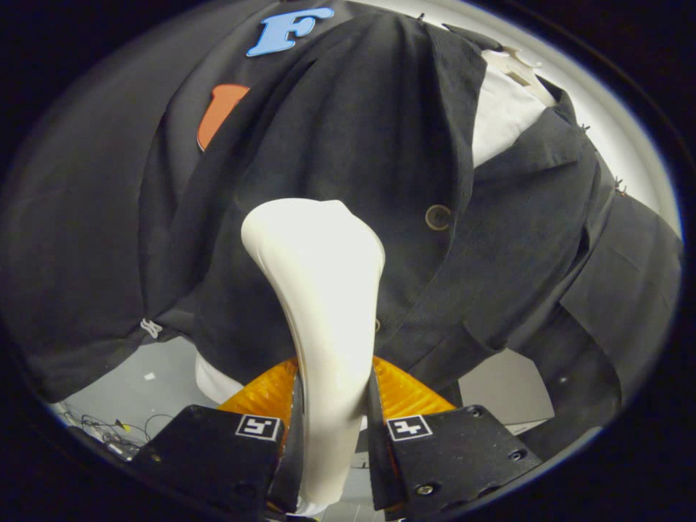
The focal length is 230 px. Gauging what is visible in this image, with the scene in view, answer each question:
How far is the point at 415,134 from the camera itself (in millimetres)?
144

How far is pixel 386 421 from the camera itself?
6.5cm

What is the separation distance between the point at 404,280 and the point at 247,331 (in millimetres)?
151

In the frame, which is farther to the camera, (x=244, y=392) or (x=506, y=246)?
(x=506, y=246)

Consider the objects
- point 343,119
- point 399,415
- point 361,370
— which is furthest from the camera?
point 343,119

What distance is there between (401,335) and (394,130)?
0.677 ft

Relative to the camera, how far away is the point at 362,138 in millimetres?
149

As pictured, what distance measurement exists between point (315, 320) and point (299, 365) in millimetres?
31

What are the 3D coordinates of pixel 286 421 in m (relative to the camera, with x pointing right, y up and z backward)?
(-0.023, -0.072, -0.067)

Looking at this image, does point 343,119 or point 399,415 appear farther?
point 343,119

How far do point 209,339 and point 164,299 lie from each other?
3.264ft

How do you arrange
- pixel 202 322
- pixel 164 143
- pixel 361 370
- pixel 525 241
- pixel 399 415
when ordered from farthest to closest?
pixel 164 143
pixel 202 322
pixel 525 241
pixel 361 370
pixel 399 415

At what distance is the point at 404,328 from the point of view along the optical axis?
0.686 ft

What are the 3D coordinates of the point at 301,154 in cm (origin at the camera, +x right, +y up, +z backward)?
(-3.5, 9.3, -15.8)

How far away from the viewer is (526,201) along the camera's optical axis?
0.158m

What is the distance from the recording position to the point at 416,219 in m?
0.162

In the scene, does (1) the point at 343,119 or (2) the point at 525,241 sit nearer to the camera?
(1) the point at 343,119

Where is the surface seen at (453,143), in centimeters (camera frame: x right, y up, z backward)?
(7.4, 9.4, -13.1)

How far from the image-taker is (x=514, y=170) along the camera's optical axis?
14.5cm

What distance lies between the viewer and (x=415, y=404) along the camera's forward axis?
7.9 centimetres

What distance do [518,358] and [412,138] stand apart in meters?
0.756

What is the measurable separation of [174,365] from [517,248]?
4.712ft

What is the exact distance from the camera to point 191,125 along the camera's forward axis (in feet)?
1.652
